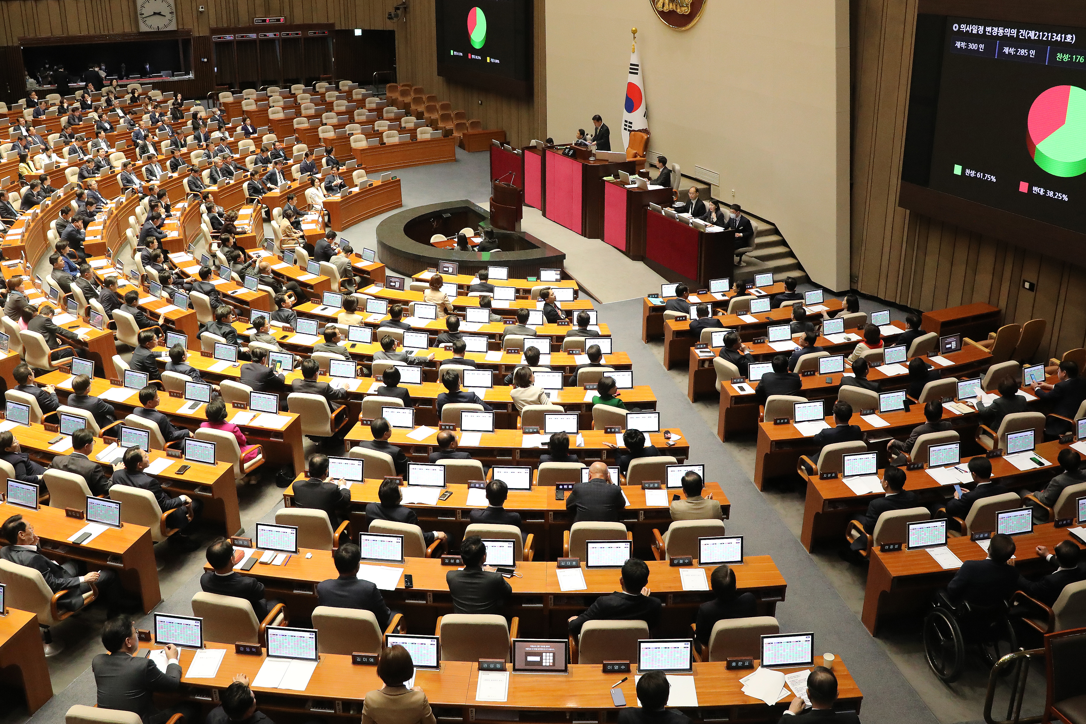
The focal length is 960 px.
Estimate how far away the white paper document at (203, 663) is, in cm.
582.8
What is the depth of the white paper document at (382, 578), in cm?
660.2
